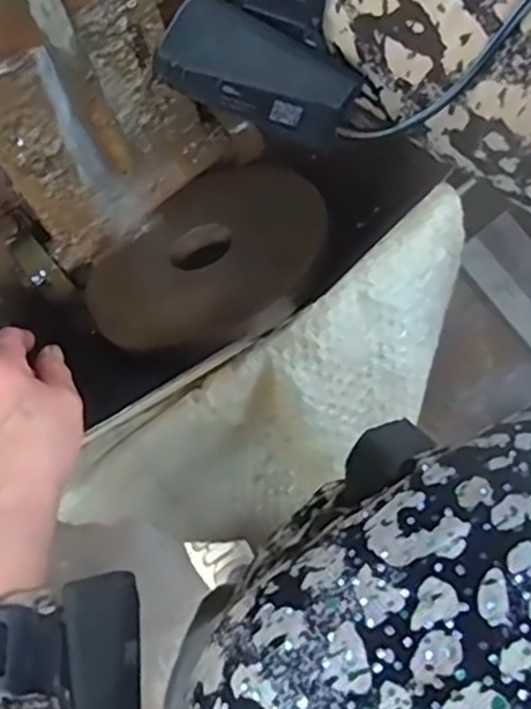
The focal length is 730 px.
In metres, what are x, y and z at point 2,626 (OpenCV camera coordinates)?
(-0.120, 0.123, 0.331)

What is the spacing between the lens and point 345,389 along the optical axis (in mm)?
594

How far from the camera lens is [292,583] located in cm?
24.3

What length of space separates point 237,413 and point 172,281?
0.117m

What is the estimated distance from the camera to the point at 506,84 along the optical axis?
0.239m

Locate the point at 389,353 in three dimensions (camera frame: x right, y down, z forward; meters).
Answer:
(0.099, -0.002, 0.606)

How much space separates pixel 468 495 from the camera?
243 mm

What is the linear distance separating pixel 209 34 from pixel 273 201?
0.297 m

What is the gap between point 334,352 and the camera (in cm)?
57.7

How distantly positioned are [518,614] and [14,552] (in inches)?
9.54

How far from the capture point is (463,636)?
21.2cm

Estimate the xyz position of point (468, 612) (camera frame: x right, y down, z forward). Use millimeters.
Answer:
(55, 71, 217)

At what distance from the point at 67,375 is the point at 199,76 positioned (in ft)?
0.751

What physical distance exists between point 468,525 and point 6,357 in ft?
0.892

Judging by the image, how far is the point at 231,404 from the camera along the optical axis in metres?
0.569

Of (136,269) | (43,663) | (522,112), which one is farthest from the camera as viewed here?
(136,269)

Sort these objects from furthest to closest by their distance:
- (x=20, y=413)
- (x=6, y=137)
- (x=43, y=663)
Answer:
(x=6, y=137), (x=20, y=413), (x=43, y=663)

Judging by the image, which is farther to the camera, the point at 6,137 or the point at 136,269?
the point at 136,269

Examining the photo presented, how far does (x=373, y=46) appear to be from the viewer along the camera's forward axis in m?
0.254

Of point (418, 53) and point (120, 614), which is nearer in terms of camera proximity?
point (418, 53)

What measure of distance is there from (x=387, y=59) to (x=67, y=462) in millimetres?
259

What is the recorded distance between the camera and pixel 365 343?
23.38 inches

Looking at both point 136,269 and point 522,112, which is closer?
point 522,112
